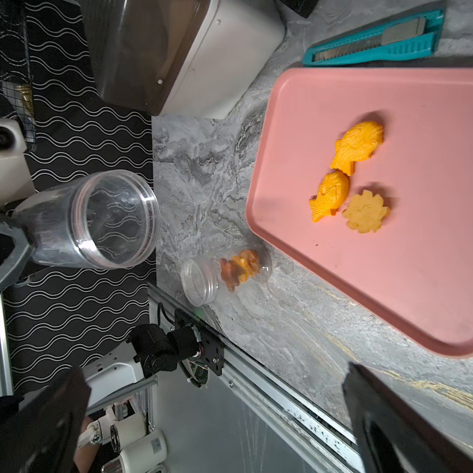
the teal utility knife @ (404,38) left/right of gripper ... Right.
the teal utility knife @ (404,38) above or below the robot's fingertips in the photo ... Above.
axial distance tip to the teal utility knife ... 9 inches.
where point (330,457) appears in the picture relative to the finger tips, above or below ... Below.
